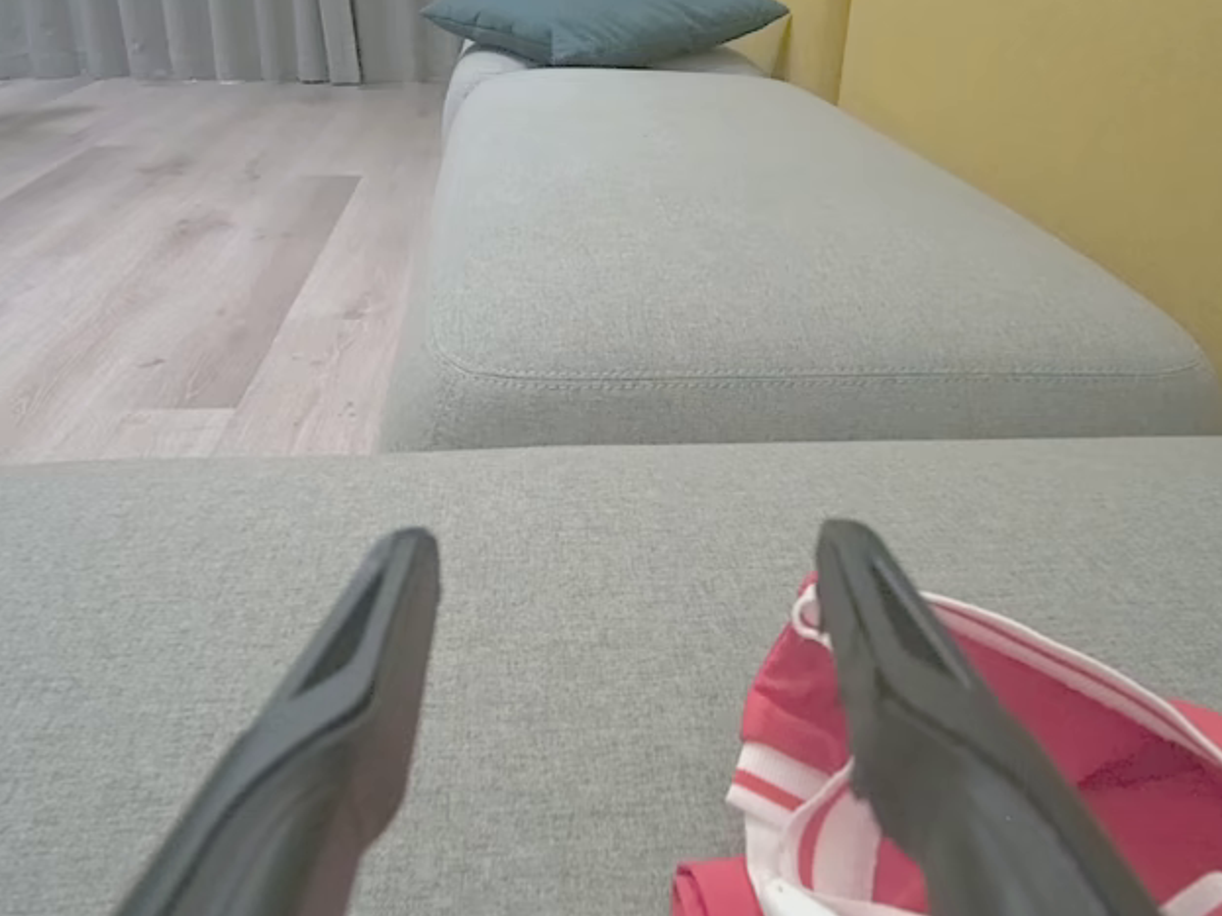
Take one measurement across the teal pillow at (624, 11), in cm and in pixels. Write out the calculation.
Physical size ≈ 65.4 cm
Edge pixels: (424, 11), (785, 11)
Size in pixels = 785 - 424 = 361 px
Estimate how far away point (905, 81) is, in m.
1.266
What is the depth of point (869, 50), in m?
1.399
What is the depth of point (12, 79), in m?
3.340
